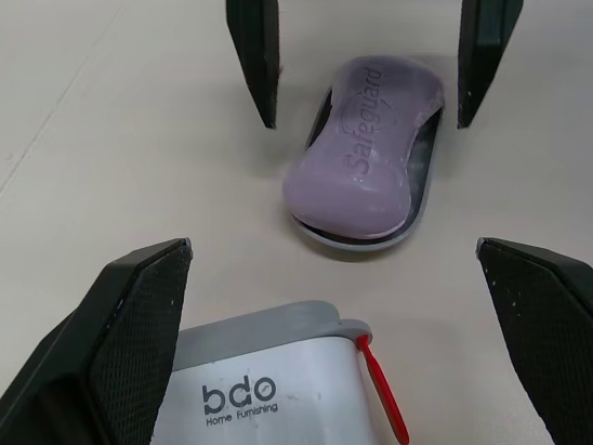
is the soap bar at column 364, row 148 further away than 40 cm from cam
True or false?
false

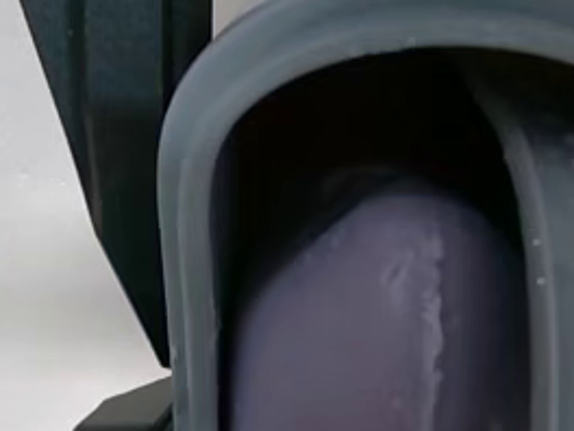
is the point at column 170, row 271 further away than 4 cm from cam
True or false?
true

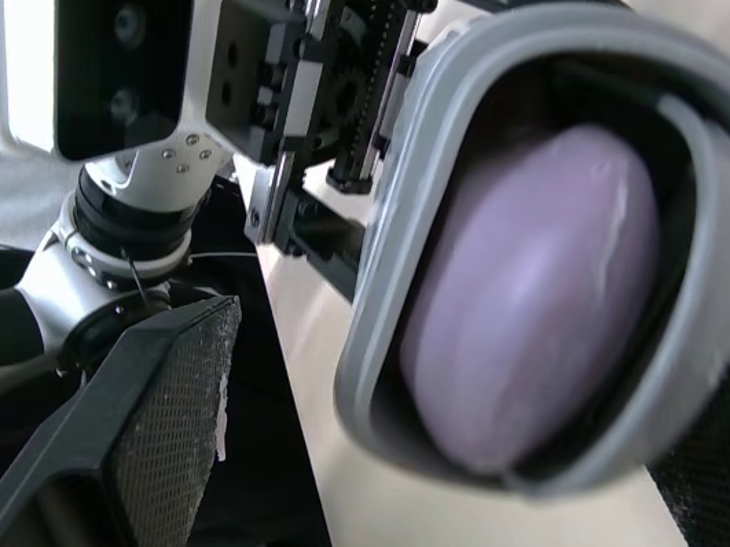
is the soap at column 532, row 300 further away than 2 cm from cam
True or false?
true

